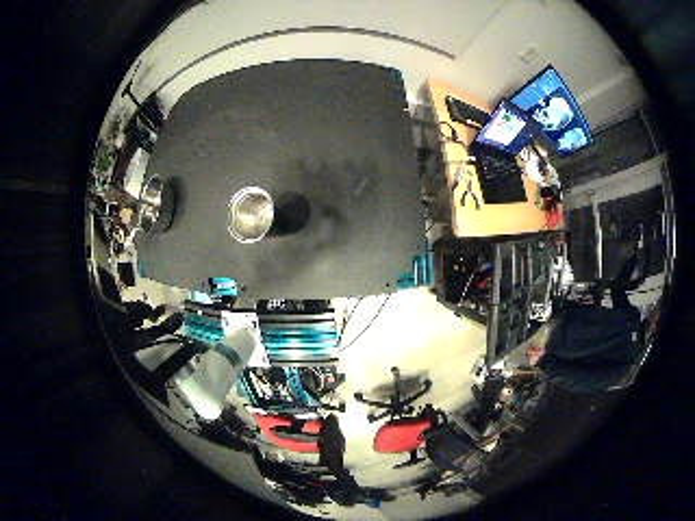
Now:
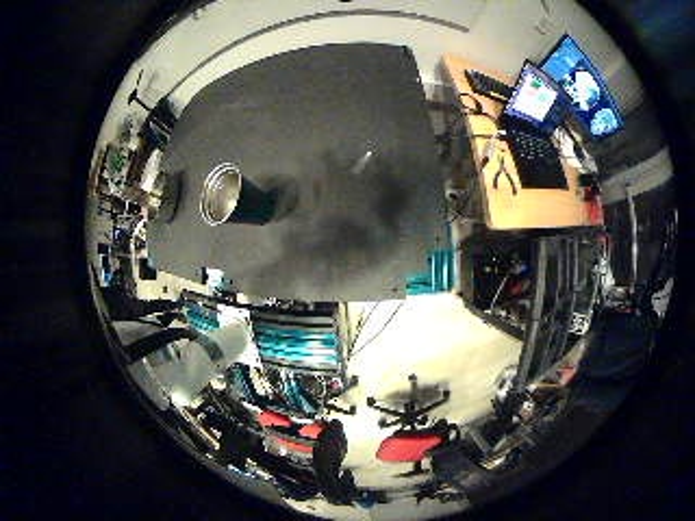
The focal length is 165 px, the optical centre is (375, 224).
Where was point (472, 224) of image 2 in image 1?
[441, 227]
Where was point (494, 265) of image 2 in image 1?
[461, 264]
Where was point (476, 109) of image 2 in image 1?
[452, 137]
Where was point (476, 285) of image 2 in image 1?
[448, 281]
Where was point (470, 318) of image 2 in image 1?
[443, 310]
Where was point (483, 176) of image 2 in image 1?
[453, 197]
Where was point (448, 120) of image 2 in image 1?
[425, 135]
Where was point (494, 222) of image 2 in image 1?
[460, 231]
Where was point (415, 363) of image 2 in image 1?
[397, 356]
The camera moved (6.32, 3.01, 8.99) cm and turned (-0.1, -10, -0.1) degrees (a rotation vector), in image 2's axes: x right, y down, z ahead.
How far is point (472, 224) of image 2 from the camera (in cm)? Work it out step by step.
Same point in image 1: (441, 227)
Lens distortion: too large to triangulate
Depth by eye ≈ 104.2 cm
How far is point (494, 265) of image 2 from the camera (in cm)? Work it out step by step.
Same point in image 1: (461, 264)
Lens distortion: too large to triangulate
Depth by eye ≈ 96.9 cm
